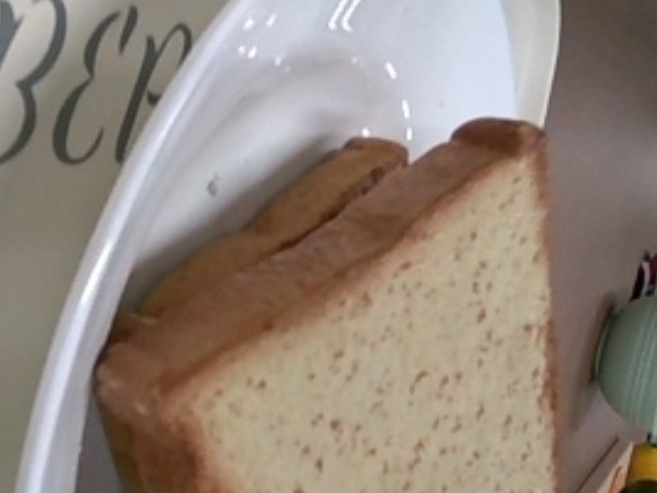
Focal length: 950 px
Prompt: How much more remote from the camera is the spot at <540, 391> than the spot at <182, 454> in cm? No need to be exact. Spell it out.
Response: eight centimetres

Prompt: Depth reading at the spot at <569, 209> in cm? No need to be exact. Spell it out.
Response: fifty-nine centimetres

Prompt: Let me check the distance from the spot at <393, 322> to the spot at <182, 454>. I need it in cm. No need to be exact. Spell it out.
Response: five centimetres

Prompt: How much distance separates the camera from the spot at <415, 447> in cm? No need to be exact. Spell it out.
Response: twenty centimetres

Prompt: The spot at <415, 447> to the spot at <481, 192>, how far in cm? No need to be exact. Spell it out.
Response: five centimetres

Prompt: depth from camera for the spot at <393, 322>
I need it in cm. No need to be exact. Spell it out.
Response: nineteen centimetres

